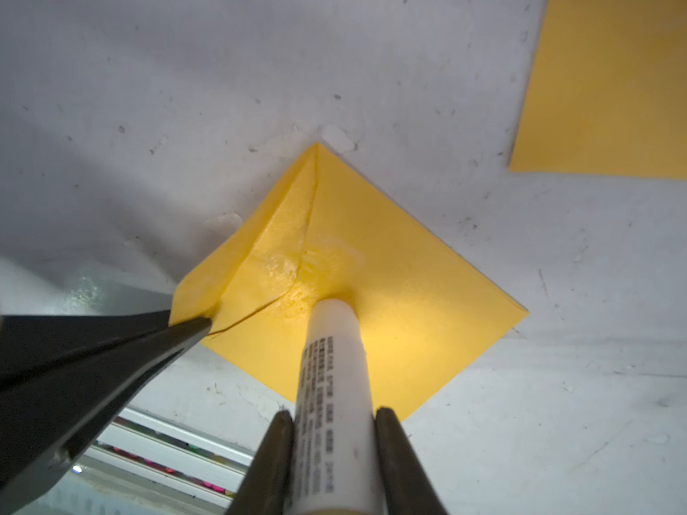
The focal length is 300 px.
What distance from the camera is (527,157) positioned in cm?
10.9

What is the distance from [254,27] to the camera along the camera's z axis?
99mm

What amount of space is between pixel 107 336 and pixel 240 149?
78 millimetres

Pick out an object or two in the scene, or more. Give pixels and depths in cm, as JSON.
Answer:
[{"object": "glue stick", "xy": [334, 364], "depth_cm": 9.8}]

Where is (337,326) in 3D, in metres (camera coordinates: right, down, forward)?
(-0.003, 0.025, 0.117)

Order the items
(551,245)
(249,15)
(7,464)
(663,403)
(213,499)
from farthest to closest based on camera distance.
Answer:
(213,499) > (663,403) > (551,245) > (249,15) > (7,464)

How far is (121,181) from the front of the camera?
4.82 inches

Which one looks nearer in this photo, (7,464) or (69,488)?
(7,464)

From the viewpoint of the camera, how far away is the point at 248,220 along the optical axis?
4.86 inches

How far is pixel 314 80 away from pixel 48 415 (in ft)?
0.41

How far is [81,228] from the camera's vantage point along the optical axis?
132 mm

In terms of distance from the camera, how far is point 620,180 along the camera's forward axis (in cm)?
11.1

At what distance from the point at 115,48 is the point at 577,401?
0.779ft

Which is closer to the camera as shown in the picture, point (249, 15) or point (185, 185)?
point (249, 15)

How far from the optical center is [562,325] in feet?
0.44

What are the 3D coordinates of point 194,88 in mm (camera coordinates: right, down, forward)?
(-54, -57, 107)

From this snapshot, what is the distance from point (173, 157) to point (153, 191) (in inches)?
0.68

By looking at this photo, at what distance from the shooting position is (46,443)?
0.08m
